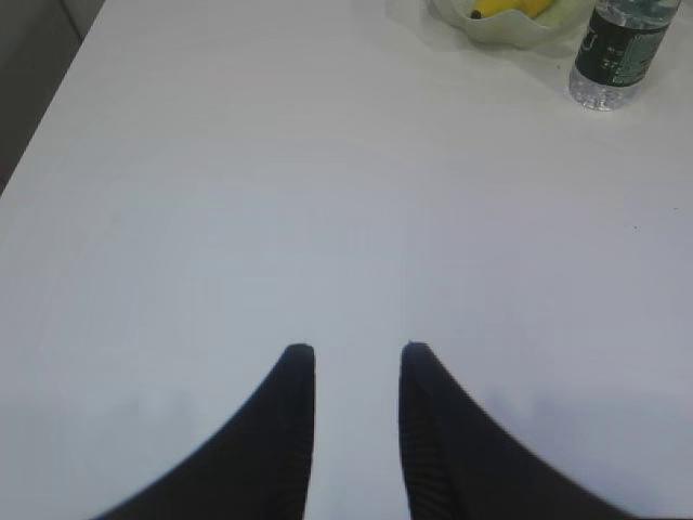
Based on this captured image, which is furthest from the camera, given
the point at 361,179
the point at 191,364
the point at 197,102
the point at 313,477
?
the point at 197,102

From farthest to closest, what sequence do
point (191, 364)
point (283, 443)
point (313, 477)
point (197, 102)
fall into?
1. point (197, 102)
2. point (191, 364)
3. point (313, 477)
4. point (283, 443)

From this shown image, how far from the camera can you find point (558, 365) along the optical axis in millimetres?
349

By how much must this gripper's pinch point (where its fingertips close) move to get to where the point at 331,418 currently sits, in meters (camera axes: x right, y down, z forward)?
(-0.012, 0.079, 0.213)

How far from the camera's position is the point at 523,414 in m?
0.332

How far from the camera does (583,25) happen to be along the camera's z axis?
54.5 centimetres

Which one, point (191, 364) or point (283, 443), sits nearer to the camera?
point (283, 443)

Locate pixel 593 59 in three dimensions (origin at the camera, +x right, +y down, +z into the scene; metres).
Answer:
(0.212, -0.156, 0.461)

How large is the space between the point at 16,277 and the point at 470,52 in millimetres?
455

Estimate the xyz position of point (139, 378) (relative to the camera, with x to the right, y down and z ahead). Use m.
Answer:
(-0.137, 0.090, 0.352)

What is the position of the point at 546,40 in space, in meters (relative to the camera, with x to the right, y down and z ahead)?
(0.196, -0.198, 0.530)

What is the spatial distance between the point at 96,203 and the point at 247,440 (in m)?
0.414

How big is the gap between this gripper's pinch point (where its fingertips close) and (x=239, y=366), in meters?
0.251

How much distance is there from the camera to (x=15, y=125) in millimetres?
1280

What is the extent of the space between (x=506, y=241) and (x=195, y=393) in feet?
0.814

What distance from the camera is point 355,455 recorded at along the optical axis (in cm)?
32.1

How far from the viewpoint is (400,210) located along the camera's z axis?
428 mm

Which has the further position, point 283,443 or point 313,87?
point 313,87

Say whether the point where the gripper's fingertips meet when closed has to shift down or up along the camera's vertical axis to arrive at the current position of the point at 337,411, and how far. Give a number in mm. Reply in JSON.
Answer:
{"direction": "down", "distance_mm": 75}

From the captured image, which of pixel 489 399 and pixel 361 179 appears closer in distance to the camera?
pixel 489 399

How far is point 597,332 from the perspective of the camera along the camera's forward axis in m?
0.362

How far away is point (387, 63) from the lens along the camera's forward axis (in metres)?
0.539

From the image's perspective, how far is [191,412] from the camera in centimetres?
33.9

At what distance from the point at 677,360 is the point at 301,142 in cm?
32.9

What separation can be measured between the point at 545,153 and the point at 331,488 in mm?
319

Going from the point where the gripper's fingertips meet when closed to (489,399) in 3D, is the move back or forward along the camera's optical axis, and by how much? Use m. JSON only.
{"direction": "forward", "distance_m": 0.217}

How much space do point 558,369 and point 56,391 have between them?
0.325 metres
